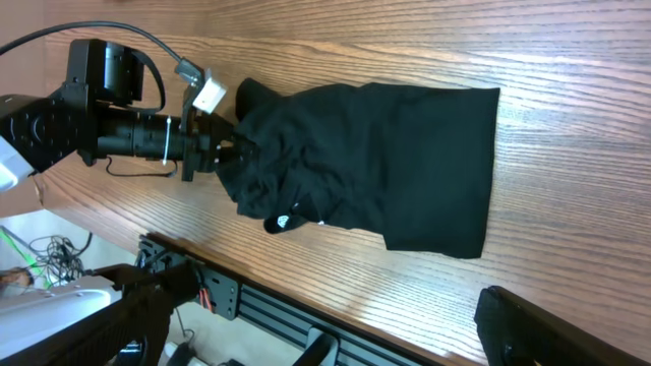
Would you say the spot at (216,111) sits under 1000 millimetres away from the camera? Answer in JSON.
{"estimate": true}
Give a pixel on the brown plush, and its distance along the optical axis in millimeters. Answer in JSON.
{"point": null, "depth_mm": null}
Where in the image do you see the shirt, and how far from the camera (in millimeters)? Answer in JSON.
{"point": [408, 153], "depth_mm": 385}
